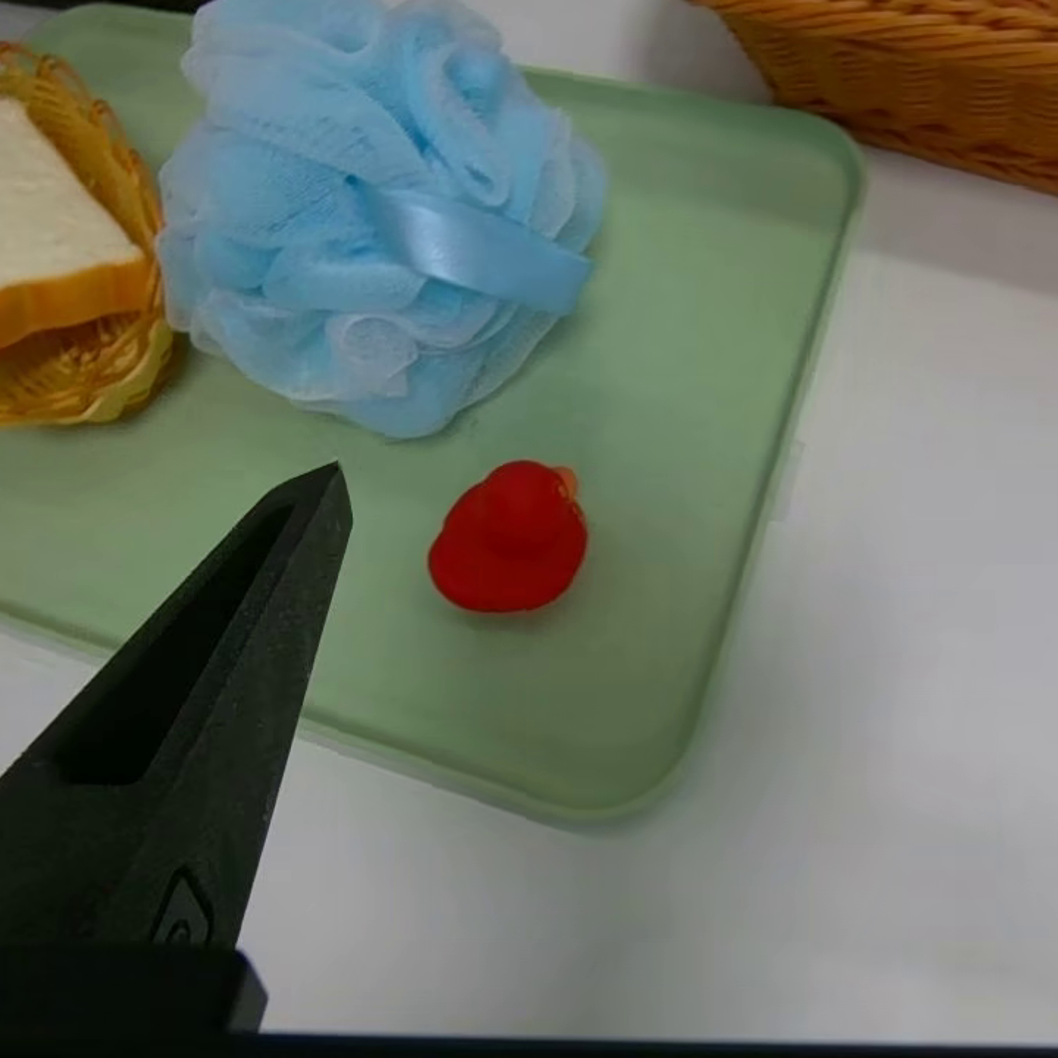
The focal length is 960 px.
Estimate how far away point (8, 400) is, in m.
0.311
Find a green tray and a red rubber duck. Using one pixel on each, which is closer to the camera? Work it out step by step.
Green tray: at (41, 526), depth ~ 33.7 cm
Red rubber duck: at (512, 541), depth ~ 28.1 cm
Comparison: 28.1 < 33.7
Closer: red rubber duck
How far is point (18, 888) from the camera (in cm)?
6.3
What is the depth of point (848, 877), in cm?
26.5
